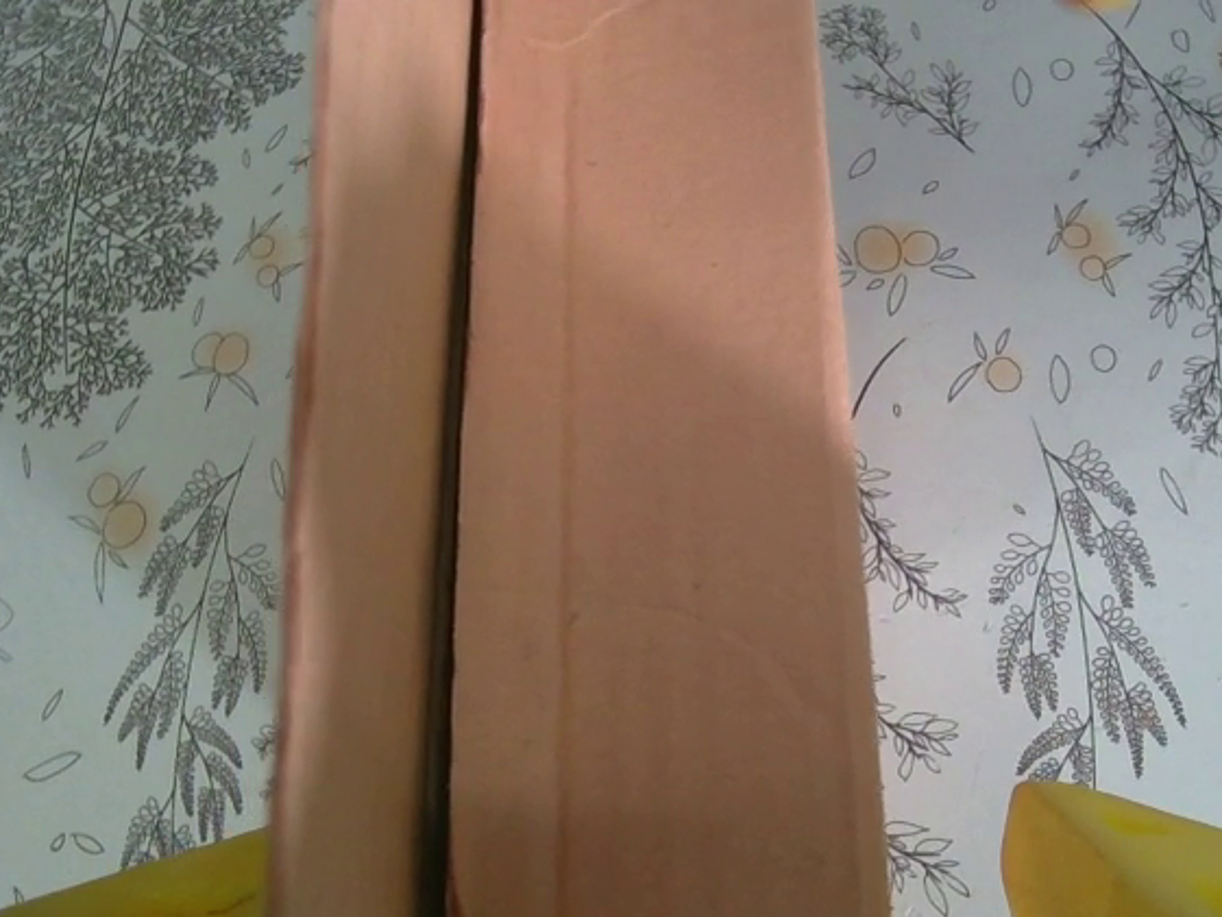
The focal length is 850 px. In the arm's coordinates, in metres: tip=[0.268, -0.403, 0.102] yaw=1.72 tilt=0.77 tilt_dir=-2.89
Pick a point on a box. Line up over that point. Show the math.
Box: pixel (663, 545)
Where the gripper would land: (710, 834)
Gap right in the picture ~ -0.001 m
Gap up in the picture ~ 0.026 m
Picture right, in the arm's axes = (cos(yaw), sin(yaw)) = (cos(1.72), sin(1.72)) = (-0.149, 0.989)
Picture up, in the arm's axes = (-sin(yaw), cos(yaw)) = (-0.989, -0.149)
Move = gap right * picture right + gap up * picture up = -0.001 * (-0.149, 0.989) + 0.026 * (-0.989, -0.149) = (-0.026, -0.005) m
New position = tip + move = (0.268, -0.403) + (-0.026, -0.005) = (0.242, -0.408) m
Length of the move = sqrt((-0.026)**2 + (-0.005)**2) = 0.026 m
Already lined up (within 0.02 m)? 0.026 >= 0.02, so no
